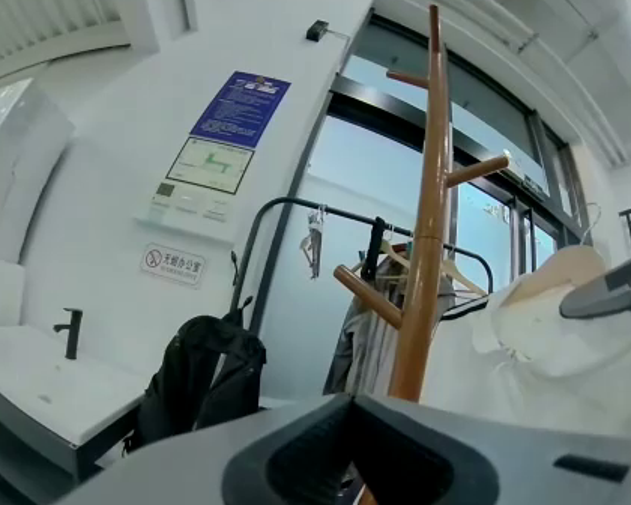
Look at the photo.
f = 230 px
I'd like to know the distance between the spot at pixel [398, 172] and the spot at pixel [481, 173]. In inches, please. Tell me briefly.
~53.4 inches
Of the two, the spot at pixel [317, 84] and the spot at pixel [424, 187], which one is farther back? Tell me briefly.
The spot at pixel [317, 84] is the more distant one.
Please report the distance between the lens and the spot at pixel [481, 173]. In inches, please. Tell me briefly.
I'd estimate 8.8 inches.
